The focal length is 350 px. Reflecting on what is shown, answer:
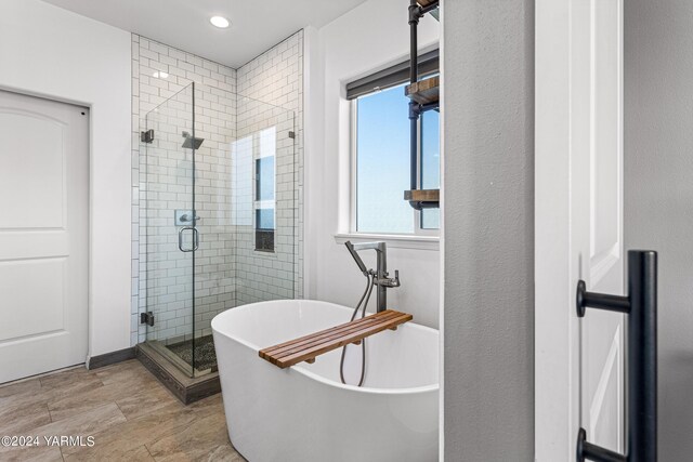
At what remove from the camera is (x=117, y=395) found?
7.50 feet

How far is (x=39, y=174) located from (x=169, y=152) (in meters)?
0.92

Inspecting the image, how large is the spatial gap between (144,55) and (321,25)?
4.95ft

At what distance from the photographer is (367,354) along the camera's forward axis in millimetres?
2049

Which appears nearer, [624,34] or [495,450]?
[495,450]

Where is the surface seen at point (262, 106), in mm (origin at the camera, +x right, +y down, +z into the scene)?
(-702, -1042, 2904)

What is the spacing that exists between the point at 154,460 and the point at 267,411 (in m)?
0.71

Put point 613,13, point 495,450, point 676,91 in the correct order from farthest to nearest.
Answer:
1. point 676,91
2. point 613,13
3. point 495,450

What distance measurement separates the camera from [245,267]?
2801mm

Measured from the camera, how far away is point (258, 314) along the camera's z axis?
7.42 feet

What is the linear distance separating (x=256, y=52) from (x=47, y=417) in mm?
3080

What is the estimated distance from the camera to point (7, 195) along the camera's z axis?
243 centimetres

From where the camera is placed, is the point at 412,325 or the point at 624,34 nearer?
the point at 624,34

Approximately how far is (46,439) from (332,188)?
2242 mm

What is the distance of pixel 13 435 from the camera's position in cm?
187

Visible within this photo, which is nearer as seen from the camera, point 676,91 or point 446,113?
point 446,113

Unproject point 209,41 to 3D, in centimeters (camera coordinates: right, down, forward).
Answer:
(-116, -161, 295)

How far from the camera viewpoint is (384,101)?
254 centimetres

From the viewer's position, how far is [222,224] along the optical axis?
2.64 meters

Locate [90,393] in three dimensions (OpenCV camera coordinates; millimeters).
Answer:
(-1709, 1084, 2316)

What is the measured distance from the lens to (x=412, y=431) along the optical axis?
49.1 inches

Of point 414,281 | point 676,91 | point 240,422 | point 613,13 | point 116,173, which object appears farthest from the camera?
point 116,173

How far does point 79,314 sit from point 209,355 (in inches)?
47.3
